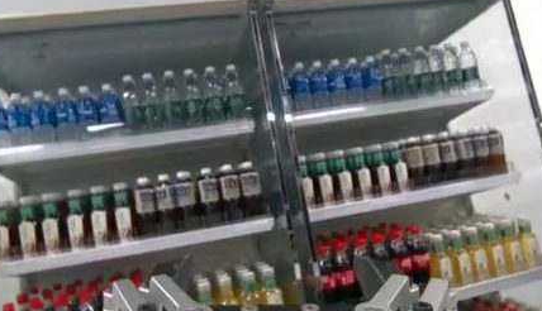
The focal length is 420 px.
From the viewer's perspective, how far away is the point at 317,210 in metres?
1.44

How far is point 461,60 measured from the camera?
68.05 inches

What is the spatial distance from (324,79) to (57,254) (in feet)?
3.57

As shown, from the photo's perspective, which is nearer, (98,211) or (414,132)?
(98,211)

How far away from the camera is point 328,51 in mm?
1813

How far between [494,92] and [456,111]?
6.44 inches

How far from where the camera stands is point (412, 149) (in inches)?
62.67

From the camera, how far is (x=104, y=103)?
56.04 inches

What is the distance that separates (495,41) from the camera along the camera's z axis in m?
1.68

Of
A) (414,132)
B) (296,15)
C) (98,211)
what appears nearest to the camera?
(98,211)

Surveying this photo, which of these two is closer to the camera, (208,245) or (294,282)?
(294,282)

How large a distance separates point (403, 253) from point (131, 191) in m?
0.96

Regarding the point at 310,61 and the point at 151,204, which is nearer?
the point at 151,204

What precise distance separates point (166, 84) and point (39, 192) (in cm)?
59.5

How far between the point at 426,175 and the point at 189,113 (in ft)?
2.99

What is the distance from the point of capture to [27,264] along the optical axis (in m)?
1.20

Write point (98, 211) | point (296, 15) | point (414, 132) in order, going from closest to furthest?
point (98, 211) → point (296, 15) → point (414, 132)

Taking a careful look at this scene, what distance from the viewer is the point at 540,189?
160.0 cm

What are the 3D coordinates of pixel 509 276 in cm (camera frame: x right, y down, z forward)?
(84.5, 42.9, 151.5)

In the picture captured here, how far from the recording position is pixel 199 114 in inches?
58.74

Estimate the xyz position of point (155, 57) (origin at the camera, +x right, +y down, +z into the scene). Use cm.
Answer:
(-44.9, -37.8, 159.5)

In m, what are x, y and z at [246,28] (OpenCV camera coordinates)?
(-0.092, -0.460, 1.524)

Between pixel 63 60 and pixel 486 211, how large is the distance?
183.4 centimetres
